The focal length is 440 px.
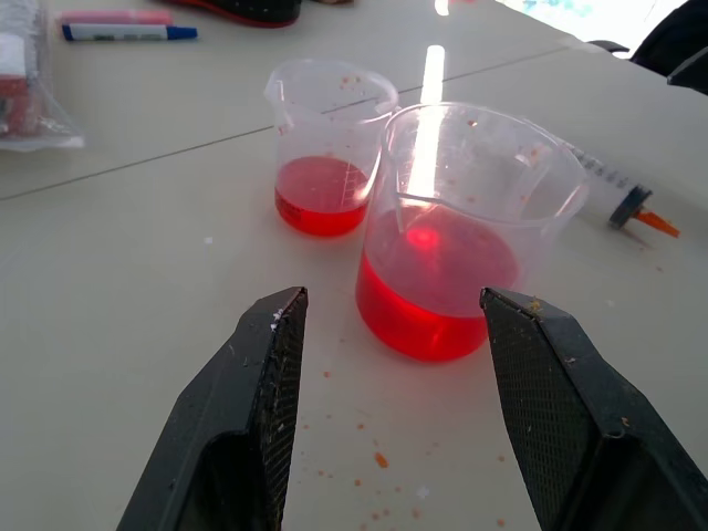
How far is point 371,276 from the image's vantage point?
227mm

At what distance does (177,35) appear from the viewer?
18.55 inches

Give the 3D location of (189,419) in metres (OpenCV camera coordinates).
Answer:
(-0.023, 0.022, 0.061)

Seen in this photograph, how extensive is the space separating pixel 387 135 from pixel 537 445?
165mm

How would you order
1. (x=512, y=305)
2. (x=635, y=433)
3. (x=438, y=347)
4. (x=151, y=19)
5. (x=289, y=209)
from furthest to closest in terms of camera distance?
(x=151, y=19) → (x=289, y=209) → (x=438, y=347) → (x=512, y=305) → (x=635, y=433)

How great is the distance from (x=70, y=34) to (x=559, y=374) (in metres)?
0.539

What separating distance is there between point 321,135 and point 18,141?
21.7 cm

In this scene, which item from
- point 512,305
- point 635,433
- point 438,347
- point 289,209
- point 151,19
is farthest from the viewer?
point 151,19

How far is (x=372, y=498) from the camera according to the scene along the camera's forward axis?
188 millimetres

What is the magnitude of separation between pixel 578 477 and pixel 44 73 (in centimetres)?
42.4

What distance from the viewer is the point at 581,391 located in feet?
0.205

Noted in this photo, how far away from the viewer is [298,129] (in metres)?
0.248

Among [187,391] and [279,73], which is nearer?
[187,391]

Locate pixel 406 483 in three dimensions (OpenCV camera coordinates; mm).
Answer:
(23, 96, 193)

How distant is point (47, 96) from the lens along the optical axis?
315 millimetres

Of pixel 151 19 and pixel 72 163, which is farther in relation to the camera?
pixel 151 19

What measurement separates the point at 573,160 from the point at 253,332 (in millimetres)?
186

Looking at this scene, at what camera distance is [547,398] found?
2.75 inches

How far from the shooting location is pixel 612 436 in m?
0.058

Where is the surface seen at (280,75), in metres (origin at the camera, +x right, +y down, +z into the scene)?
(-0.043, -0.112, 0.255)

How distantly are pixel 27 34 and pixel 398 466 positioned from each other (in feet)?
1.316

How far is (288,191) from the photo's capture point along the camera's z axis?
28.1cm

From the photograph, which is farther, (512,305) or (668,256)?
(668,256)
